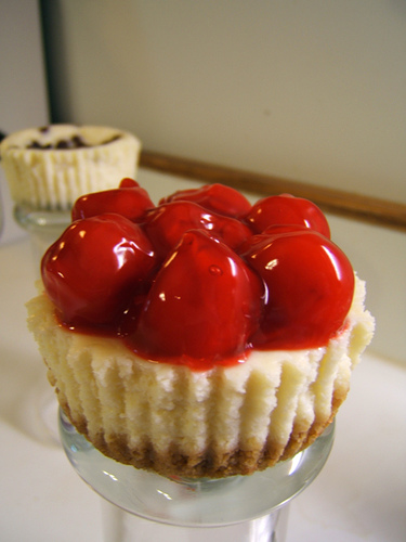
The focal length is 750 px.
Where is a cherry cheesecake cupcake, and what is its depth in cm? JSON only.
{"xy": [199, 327], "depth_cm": 14.3}
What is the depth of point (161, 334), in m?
0.14
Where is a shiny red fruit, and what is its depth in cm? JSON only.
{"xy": [199, 305], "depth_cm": 14.3}
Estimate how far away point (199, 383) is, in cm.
14.4
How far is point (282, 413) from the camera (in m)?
0.15
